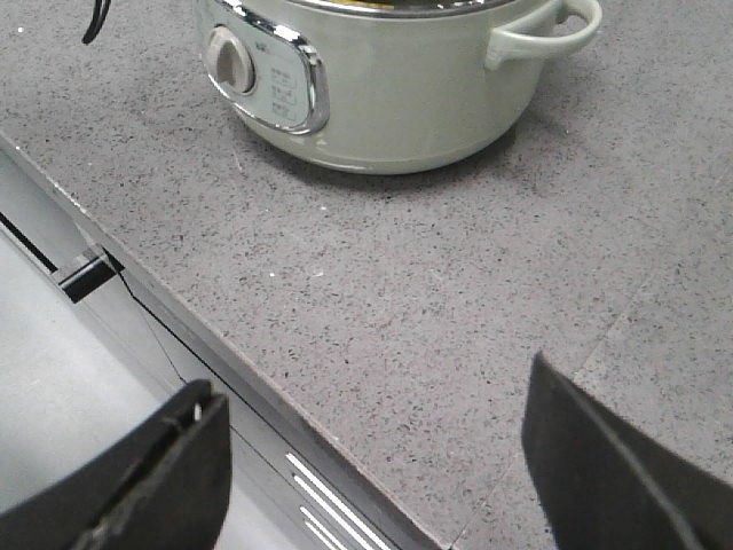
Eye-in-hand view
What distance separates point [261, 88] from the camera?
[A] 71 centimeters
[B] 49 centimeters
[C] 23 centimeters
[D] 34 centimeters

D

Depth reading at point [293, 281]?
[A] 35 centimeters
[B] 17 centimeters
[C] 73 centimeters

A

How far off is point [543, 334] from whoever took this picture?
[A] 55 centimeters
[B] 34 centimeters
[C] 88 centimeters

B

